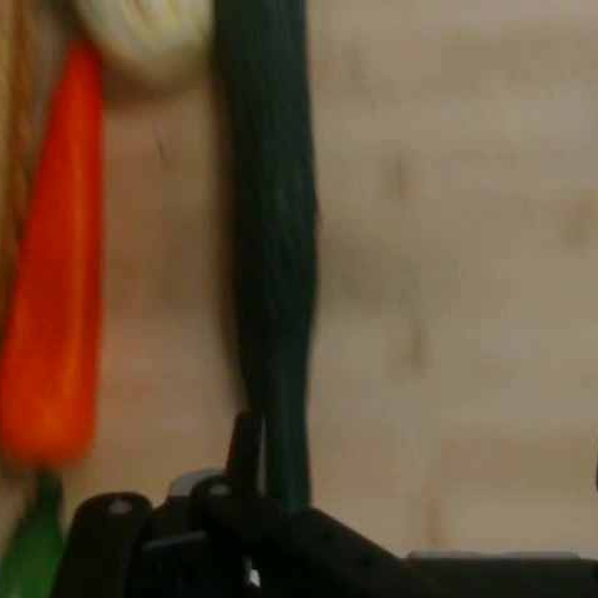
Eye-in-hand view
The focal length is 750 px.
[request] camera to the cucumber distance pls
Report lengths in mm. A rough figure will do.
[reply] 321 millimetres.
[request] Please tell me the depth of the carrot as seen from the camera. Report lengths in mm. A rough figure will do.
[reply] 323 millimetres.
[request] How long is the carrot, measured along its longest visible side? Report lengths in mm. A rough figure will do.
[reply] 183 millimetres.
